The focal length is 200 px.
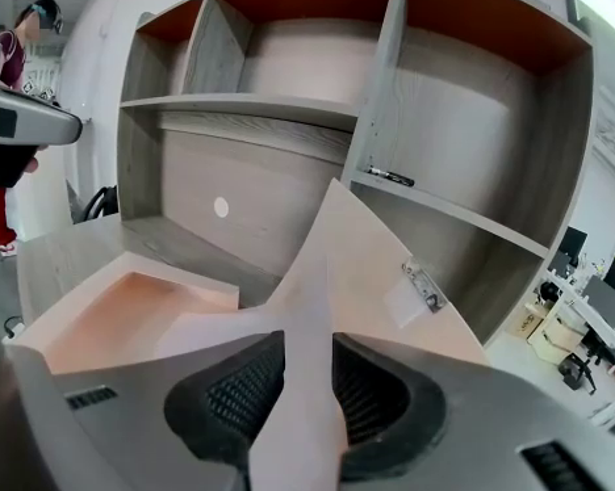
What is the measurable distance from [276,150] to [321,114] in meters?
0.167

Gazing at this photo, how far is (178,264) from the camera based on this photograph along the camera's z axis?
1.351 ft

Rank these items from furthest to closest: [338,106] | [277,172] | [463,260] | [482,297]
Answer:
[277,172] > [463,260] > [482,297] > [338,106]

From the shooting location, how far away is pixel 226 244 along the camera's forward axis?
0.502 m

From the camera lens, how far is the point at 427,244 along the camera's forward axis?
314mm

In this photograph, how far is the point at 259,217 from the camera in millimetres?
431

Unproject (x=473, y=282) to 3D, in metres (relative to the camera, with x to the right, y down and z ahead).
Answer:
(0.294, 0.070, 0.290)

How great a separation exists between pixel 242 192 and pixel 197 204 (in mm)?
171

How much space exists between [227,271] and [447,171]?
0.479 meters

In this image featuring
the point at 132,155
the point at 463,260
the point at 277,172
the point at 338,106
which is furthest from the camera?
the point at 132,155

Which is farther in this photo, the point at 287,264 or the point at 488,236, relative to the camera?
the point at 287,264

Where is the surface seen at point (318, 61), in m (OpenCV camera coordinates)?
(0.020, -0.330, 0.273)

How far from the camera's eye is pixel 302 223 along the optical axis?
395 mm

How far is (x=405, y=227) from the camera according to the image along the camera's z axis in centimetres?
32.0

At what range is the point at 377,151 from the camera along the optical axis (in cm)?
29.5

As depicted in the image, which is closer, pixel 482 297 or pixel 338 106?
pixel 338 106

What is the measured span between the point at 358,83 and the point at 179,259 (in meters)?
0.522

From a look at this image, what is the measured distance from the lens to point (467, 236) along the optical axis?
0.920ft

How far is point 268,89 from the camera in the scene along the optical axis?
1.067ft

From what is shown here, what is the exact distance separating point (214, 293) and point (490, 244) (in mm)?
476

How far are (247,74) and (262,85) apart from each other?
0.052m

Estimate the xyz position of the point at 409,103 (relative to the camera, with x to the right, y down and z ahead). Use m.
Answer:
(0.161, -0.223, 0.249)

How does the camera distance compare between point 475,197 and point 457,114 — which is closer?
point 457,114
